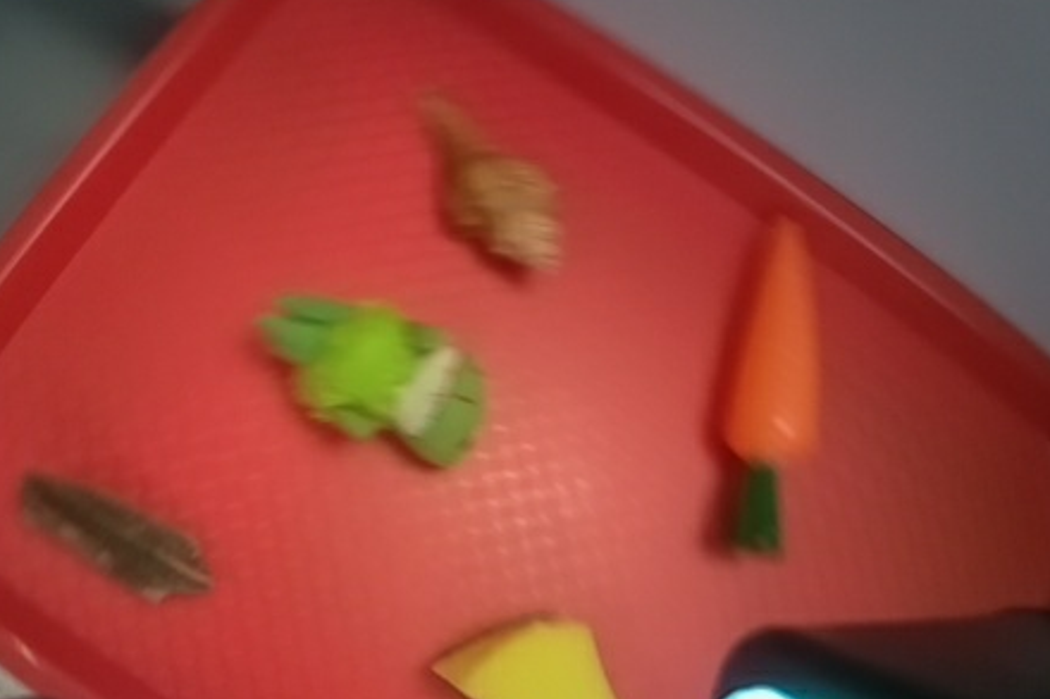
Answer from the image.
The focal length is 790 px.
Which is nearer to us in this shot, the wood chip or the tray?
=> the wood chip
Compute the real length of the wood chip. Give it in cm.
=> 6.5 centimeters
